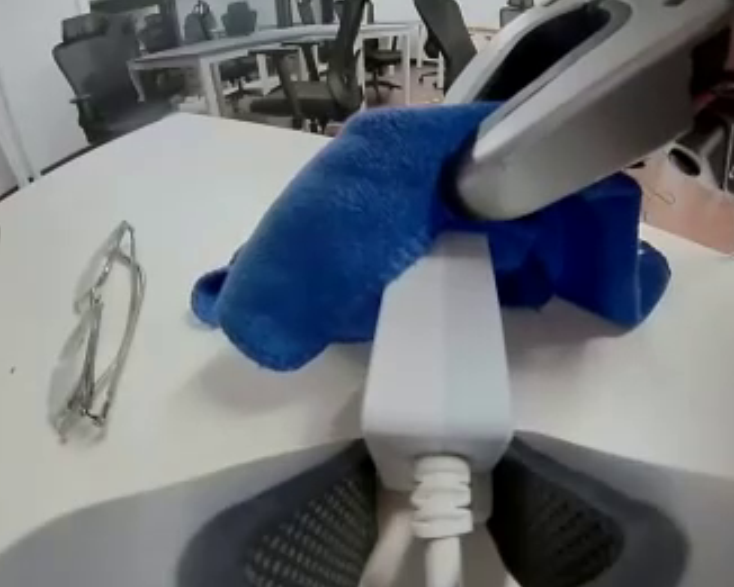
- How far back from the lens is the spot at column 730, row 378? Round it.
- 0.11 m
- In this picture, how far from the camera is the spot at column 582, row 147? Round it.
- 0.07 m
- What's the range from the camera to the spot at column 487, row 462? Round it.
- 0.09 m
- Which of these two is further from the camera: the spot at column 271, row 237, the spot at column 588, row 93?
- the spot at column 271, row 237
